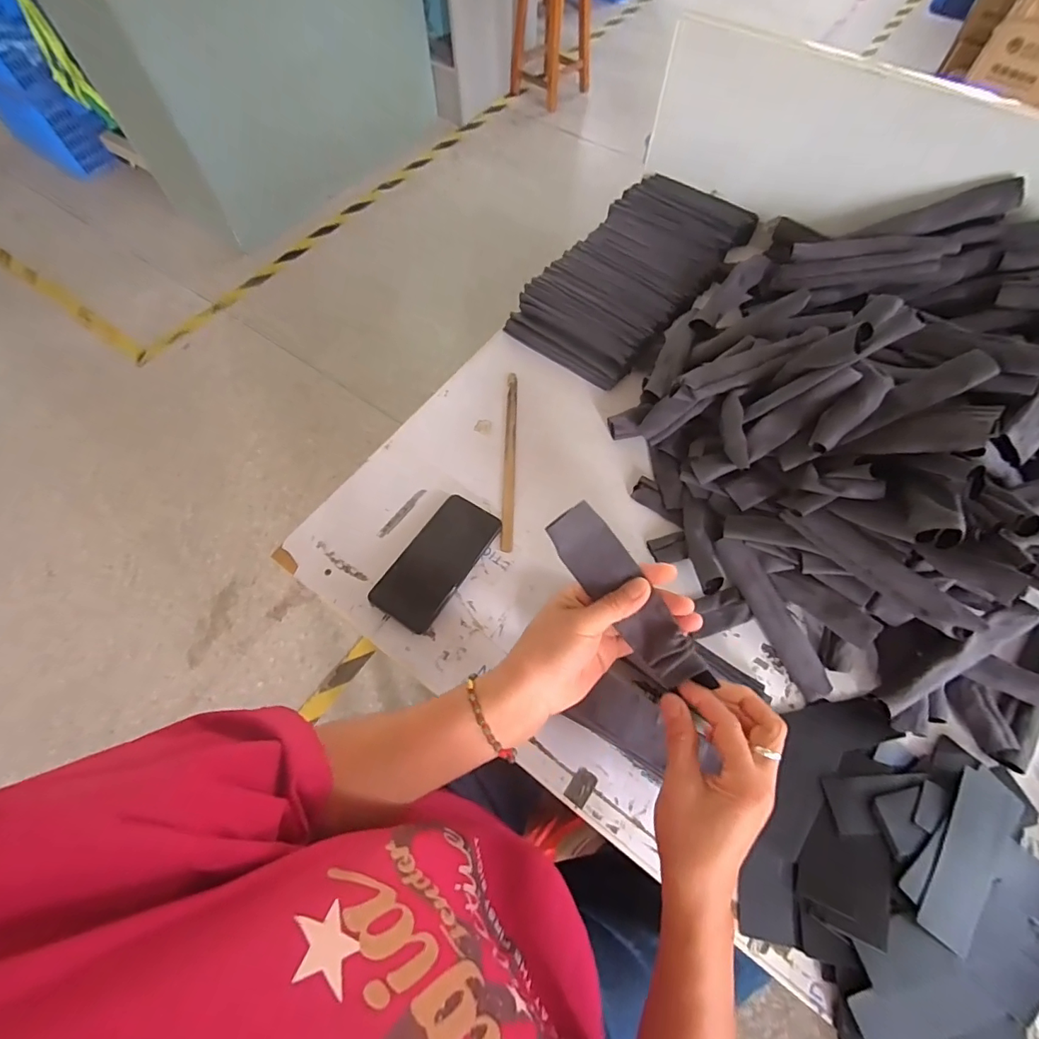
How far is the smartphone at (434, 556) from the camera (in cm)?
57.1
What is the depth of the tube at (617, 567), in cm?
37.0
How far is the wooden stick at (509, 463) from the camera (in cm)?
63.8
